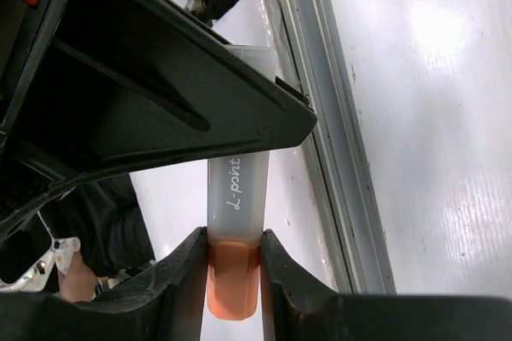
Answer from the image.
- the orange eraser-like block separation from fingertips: 1.7 centimetres
